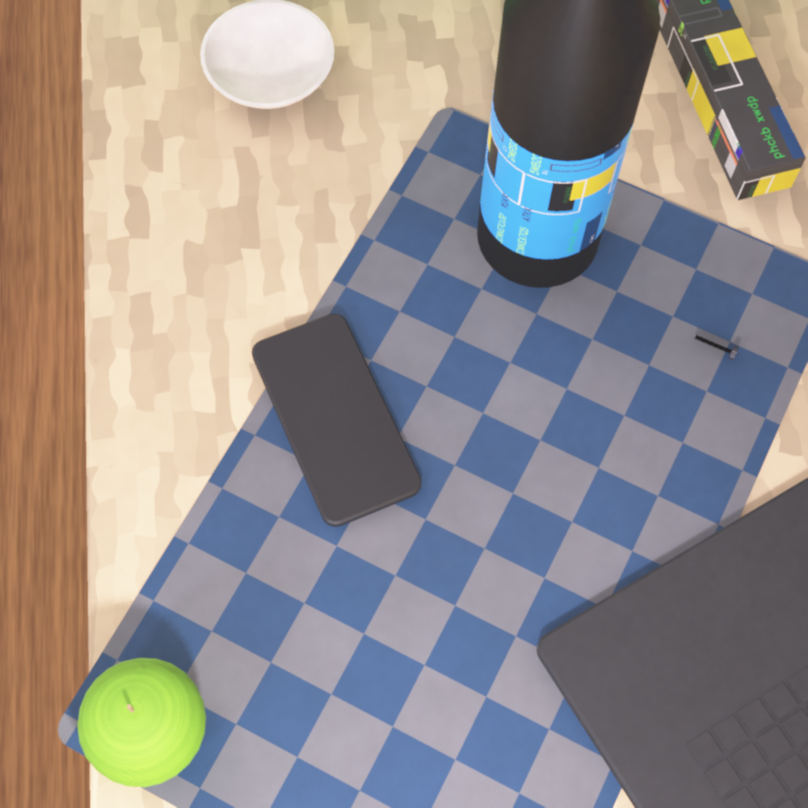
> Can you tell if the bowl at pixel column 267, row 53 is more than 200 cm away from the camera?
No
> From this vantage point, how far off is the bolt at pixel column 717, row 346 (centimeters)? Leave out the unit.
91.2
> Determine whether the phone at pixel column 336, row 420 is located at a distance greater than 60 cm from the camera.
Yes
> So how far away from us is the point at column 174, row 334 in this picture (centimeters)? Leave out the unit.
91.9
